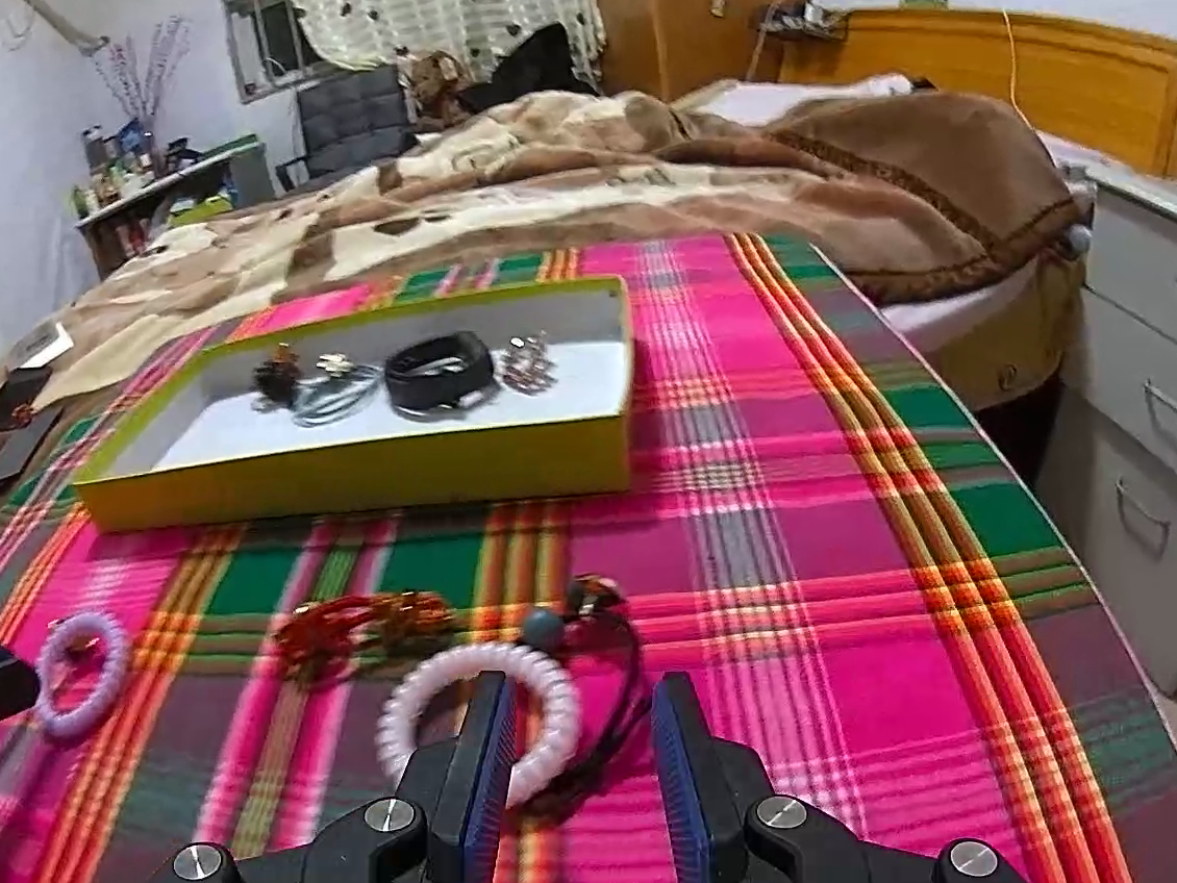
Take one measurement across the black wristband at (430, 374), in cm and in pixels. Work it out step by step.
True span ≈ 5.3 cm
Edges: (386, 389), (490, 355)
Span in the image = √((490 - 386)² + (389 - 355)²) = 109 px
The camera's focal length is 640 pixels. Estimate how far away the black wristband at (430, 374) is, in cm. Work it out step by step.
Depth = focal length · true span / span in the image = 640 · 5.3 / 109 = 31.1 cm
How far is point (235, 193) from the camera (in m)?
1.944
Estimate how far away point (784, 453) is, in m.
0.242
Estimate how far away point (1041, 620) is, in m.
0.163
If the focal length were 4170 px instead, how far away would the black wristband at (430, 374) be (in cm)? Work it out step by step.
Depth = focal length · true span / span in the image = 4170 · 5.3 / 109 = 202.8 cm
